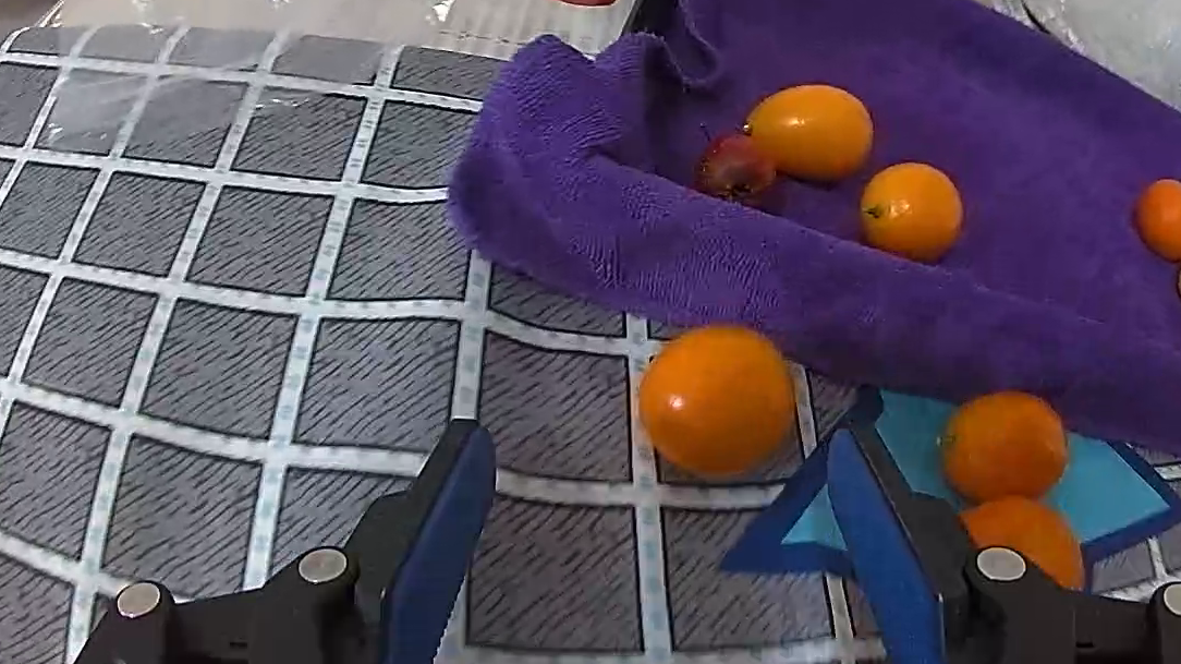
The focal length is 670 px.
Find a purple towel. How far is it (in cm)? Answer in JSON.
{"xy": [574, 176], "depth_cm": 14.9}
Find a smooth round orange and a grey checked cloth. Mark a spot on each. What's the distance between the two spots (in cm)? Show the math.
Smooth round orange: at (719, 397), depth ~ 13.5 cm
Grey checked cloth: at (162, 342), depth ~ 13.0 cm
Gap across the image ~ 13.5 cm
Depth gap = 13.5 - 13.0 = 0.5 cm
Distance = sqrt(gap across the image**2 + depth gap**2) = sqrt(13.5**2 + 0.5**2) = 13.5 cm
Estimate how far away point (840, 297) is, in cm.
15.8
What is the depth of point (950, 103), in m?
0.281
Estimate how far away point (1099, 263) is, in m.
0.235
